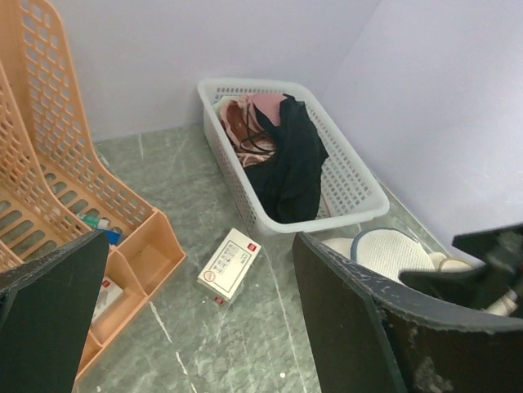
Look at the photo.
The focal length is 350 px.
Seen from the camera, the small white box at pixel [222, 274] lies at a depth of 50.5 centimeters.
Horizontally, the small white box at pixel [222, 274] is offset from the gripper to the right.
